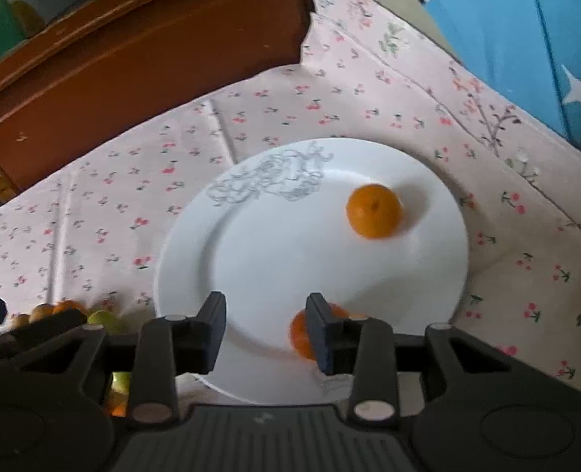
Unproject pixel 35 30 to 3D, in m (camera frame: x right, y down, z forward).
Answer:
(-0.274, -0.221, 0.296)

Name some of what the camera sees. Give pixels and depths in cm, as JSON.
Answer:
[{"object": "cherry-print cloth", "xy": [369, 94], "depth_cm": 32.9}, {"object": "white plate", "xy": [267, 247], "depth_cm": 26.5}, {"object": "worn wooden cabinet", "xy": [145, 49], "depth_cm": 35.3}]

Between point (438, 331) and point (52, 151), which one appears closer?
point (438, 331)

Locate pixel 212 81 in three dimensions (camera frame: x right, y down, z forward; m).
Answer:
(-0.090, -0.181, 0.409)

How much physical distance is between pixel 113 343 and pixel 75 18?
1.185 ft

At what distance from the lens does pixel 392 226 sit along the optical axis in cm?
23.5

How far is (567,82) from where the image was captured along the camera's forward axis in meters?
0.139

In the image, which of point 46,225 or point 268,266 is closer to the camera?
point 268,266

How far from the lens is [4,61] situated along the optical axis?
0.941 feet

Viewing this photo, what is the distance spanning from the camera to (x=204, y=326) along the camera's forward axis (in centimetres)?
10.3

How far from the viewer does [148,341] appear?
0.082 metres

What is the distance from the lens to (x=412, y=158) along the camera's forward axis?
0.867ft

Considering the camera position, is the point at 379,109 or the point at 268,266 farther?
the point at 379,109

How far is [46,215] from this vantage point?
14.64 inches

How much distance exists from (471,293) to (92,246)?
313 mm

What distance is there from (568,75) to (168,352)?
0.202 metres

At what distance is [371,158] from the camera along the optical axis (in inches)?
10.99

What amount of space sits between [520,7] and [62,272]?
39.6 cm
